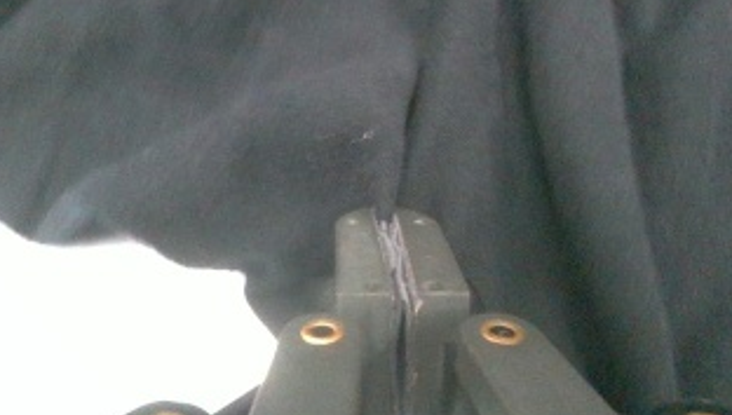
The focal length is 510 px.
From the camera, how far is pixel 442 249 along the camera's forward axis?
0.091m

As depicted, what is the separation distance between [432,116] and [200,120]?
58 millimetres

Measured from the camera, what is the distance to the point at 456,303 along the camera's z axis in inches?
3.11

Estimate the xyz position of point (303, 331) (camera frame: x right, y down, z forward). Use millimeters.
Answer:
(-9, 18, 72)

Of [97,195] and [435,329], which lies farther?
[97,195]

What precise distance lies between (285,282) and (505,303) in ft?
0.171

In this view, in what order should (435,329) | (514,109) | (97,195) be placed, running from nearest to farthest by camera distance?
(435,329) < (97,195) < (514,109)

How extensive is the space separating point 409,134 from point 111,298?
86mm

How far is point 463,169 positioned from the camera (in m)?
0.126

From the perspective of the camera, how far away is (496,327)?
7.4cm

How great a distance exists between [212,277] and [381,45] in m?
0.075

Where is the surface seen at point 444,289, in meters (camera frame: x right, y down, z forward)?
(0.012, 0.013, 0.080)

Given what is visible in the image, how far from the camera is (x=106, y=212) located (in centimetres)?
11.5

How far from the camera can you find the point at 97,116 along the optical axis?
0.429 feet

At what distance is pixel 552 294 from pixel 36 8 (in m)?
0.154

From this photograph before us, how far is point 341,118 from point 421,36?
40mm

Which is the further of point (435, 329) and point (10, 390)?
point (10, 390)

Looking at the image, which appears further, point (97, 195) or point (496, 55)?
point (496, 55)

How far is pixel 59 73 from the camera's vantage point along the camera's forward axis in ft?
0.433

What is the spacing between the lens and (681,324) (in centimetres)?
11.8

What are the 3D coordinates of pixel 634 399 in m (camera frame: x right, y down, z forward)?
(0.056, 0.041, 0.109)

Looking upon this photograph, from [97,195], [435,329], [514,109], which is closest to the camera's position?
[435,329]

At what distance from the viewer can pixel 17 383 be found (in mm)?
130
